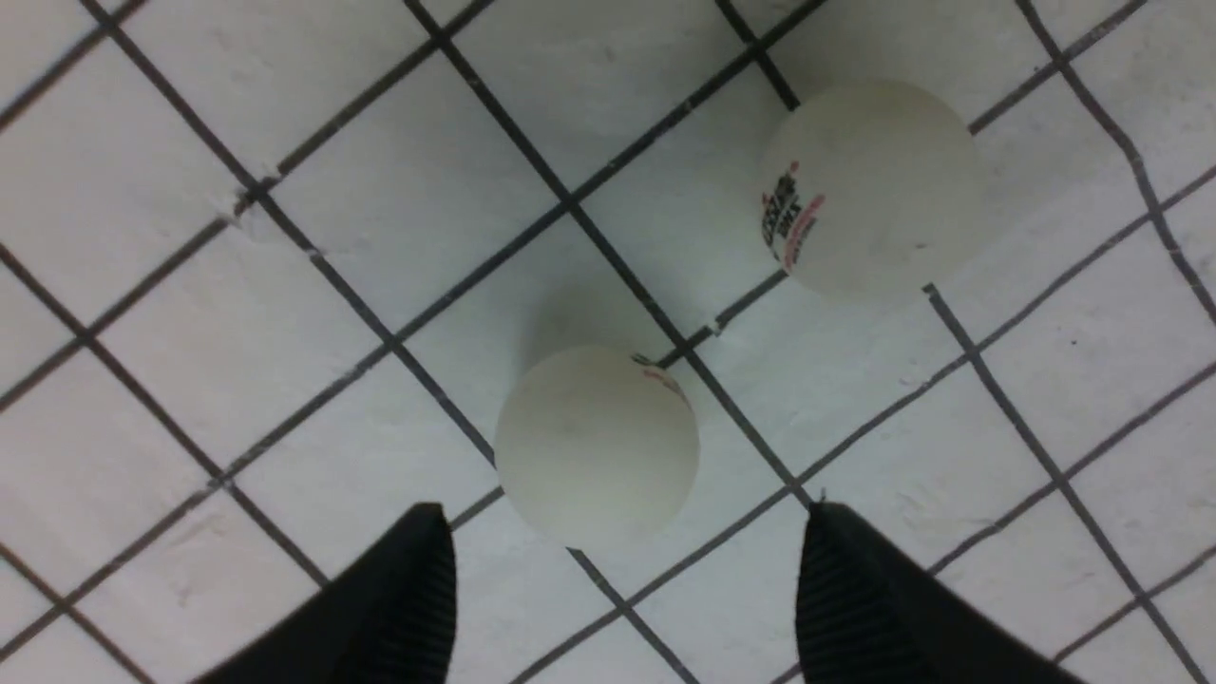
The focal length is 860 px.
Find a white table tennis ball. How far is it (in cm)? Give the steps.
Position in the image: (597, 445)
Endpoints: (503, 410), (690, 489)
Apparent size = sqrt((690 - 503)**2 + (489 - 410)**2) = 203 px
True size ~ 3.8 cm
Depth = focal length * true size / apparent size = 860 * 3.8 / 203 = 16.1 cm
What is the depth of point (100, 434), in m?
0.179
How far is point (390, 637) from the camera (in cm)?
8.7
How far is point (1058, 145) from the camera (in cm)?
17.6
